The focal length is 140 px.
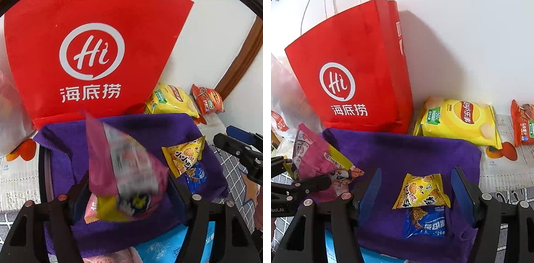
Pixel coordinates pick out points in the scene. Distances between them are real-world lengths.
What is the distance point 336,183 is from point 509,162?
323 mm

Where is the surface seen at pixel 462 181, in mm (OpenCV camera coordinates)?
(43, 36, 89)

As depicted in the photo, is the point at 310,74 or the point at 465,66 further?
the point at 465,66

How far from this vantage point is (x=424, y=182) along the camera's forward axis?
0.17 m

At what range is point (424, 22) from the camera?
20.0 centimetres

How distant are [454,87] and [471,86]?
4.1 cm

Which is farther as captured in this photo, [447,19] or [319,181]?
[447,19]

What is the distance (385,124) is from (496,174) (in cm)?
23.8

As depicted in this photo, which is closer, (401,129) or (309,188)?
(309,188)

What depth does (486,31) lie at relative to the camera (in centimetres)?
17.7

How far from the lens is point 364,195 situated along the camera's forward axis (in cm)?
7.7

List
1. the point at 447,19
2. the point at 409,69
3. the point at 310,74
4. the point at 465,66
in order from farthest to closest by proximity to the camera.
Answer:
the point at 409,69, the point at 465,66, the point at 310,74, the point at 447,19

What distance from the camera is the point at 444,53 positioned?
0.794 ft

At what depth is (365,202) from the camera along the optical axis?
0.249 ft

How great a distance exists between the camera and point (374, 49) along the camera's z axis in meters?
0.16

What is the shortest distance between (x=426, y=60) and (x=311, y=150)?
26.8 cm

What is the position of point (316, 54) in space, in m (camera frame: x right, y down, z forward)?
(-0.151, -0.131, 0.176)

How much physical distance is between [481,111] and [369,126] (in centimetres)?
24.5

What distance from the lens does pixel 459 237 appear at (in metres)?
0.12

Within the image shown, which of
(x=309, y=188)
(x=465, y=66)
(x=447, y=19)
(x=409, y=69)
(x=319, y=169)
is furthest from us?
(x=409, y=69)

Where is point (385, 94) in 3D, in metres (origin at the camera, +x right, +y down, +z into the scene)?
(-0.028, -0.058, 0.215)

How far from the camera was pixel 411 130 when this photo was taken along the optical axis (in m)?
0.30

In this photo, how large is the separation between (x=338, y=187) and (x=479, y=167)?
0.767 feet
